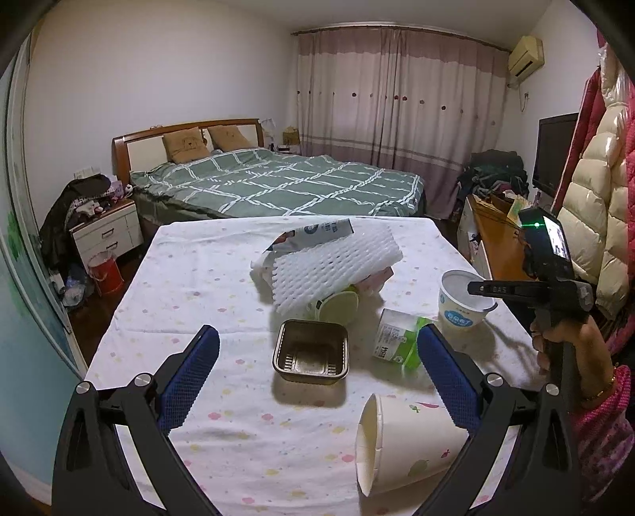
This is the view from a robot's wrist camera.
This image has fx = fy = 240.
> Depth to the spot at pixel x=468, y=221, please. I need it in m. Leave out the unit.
1.61
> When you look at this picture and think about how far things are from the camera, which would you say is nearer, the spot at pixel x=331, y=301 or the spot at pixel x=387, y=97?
spot at pixel x=331, y=301
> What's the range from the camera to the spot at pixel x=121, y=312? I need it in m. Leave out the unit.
0.27
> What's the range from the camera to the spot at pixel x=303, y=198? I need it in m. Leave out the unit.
1.26
